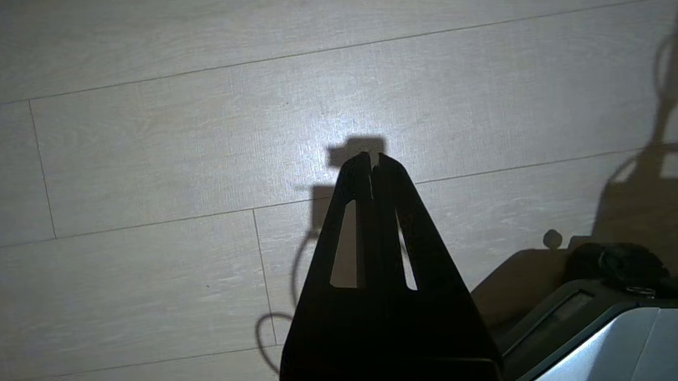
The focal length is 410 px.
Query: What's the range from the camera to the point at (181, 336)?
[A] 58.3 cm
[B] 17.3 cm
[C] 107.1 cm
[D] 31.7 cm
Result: [A]
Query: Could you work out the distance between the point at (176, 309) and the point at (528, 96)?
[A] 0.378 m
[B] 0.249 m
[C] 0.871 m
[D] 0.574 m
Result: [D]
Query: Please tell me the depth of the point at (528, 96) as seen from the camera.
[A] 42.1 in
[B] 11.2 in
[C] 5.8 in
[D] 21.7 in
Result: [D]
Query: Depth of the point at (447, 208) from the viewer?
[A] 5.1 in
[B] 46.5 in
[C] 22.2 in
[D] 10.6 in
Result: [C]
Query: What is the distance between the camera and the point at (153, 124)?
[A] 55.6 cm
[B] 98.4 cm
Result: [A]
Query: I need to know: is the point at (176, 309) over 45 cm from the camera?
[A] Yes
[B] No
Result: [A]
